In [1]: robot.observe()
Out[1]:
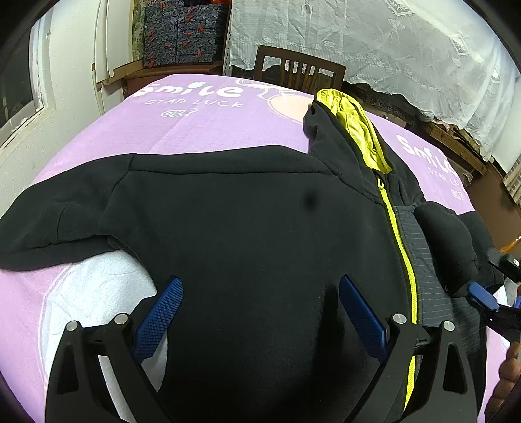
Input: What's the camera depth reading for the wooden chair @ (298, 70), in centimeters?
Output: 61.1
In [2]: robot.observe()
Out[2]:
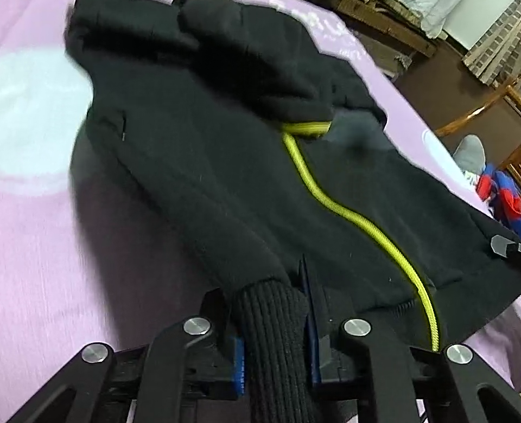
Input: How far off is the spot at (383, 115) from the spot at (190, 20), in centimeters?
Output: 29.3
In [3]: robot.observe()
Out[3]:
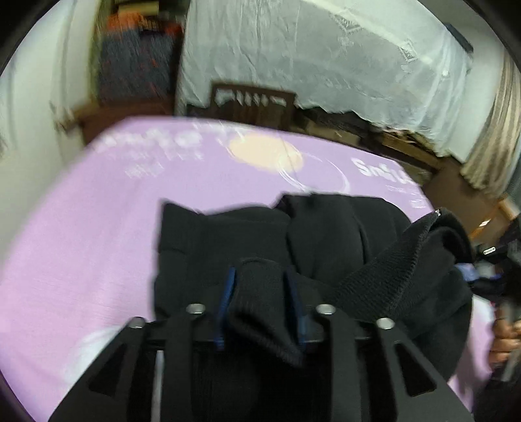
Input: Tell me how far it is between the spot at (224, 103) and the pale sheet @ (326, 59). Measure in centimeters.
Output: 56.5
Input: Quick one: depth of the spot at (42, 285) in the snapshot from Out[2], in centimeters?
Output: 13.4
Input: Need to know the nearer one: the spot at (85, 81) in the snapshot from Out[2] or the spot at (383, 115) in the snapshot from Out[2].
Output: spot at (85, 81) in the snapshot from Out[2]
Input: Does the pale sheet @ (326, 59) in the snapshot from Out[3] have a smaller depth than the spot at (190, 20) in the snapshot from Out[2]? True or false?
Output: false
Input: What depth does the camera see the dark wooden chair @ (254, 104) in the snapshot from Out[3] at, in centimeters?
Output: 76.1
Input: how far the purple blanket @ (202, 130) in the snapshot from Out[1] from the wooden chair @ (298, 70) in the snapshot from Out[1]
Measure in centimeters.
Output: 63.7
